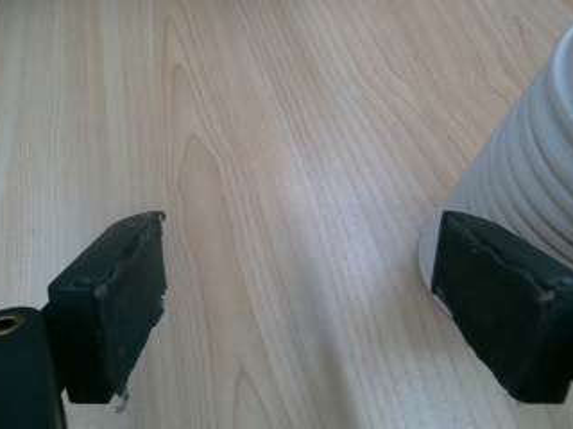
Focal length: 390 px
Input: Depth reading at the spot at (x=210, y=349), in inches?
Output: About 6.4 inches.
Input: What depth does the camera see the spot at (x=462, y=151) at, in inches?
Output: About 8.4 inches.
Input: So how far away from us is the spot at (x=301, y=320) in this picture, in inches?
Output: About 6.7 inches.
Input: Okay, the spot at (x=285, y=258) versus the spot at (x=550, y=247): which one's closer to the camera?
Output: The spot at (x=550, y=247).
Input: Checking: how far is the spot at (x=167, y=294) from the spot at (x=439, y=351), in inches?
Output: About 4.7 inches.
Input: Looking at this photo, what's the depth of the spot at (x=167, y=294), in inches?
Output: About 6.9 inches.
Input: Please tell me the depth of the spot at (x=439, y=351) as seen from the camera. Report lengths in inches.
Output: About 6.5 inches.
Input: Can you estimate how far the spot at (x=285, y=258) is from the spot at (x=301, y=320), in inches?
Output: About 1.2 inches.
